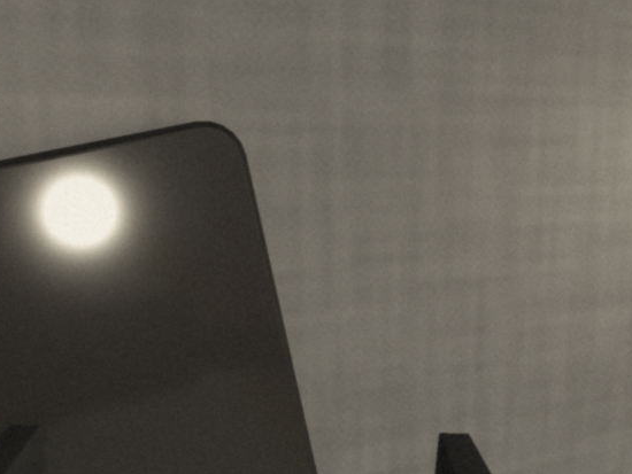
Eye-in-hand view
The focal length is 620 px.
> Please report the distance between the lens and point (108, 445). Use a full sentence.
The distance from the camera to point (108, 445) comes out to 14 centimetres.
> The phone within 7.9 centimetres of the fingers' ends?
yes
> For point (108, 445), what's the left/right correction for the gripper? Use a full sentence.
The left/right gap between the gripper fingers and point (108, 445) measures 3 centimetres left.
